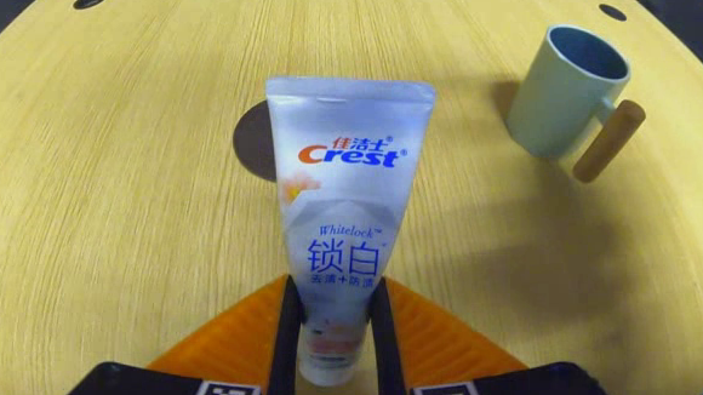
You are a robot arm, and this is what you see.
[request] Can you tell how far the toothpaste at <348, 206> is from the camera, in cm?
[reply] About 11.1 centimeters.
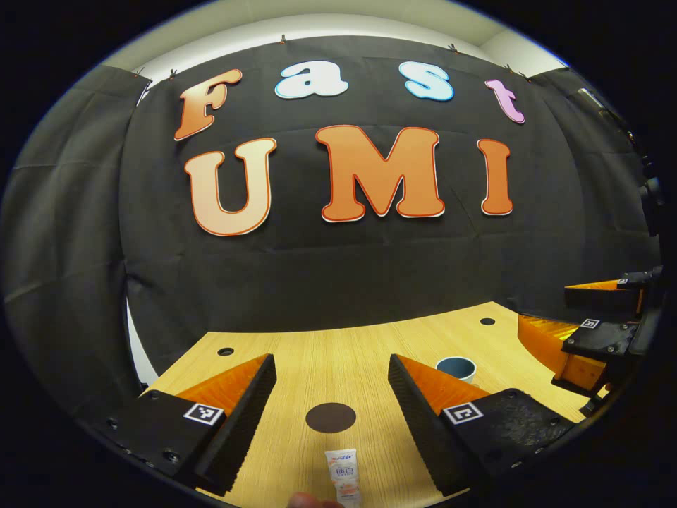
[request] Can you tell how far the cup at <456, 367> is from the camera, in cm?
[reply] About 32.7 centimeters.
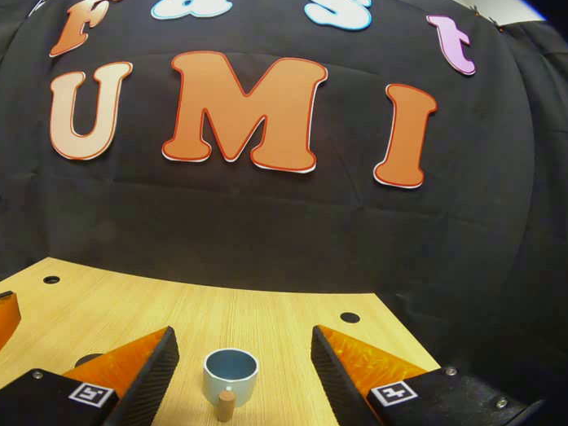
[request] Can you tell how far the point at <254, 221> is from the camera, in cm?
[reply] About 62.7 centimeters.
